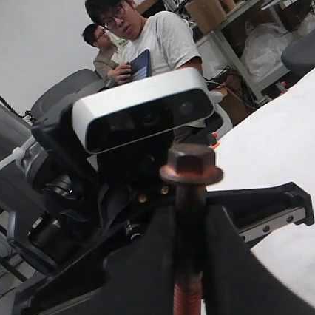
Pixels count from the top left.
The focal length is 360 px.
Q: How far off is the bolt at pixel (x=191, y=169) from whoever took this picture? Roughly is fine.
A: 4 inches.
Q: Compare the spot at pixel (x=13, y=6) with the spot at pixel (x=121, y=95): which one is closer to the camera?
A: The spot at pixel (x=121, y=95).
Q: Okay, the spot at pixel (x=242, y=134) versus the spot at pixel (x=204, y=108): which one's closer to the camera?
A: The spot at pixel (x=204, y=108).
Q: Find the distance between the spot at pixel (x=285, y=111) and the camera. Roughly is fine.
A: 23 inches.
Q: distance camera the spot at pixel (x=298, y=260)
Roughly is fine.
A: 14 inches.
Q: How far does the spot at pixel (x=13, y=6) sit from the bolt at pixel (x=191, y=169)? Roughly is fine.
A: 112 inches.
